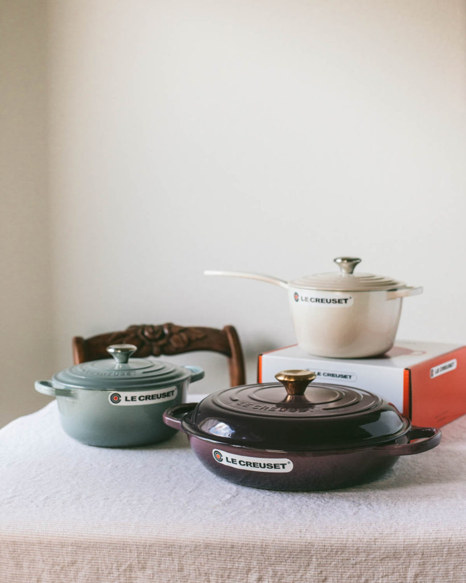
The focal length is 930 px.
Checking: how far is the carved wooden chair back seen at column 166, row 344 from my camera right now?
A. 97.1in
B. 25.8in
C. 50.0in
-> A.
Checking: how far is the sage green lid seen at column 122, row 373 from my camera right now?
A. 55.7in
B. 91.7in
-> A.
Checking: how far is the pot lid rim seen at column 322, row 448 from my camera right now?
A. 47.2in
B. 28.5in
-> A.
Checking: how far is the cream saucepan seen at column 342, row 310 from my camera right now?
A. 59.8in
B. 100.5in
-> A.
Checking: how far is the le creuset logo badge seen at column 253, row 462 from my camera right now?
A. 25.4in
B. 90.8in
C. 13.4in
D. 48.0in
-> D.
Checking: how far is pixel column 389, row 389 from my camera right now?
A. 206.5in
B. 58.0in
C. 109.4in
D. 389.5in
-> B.
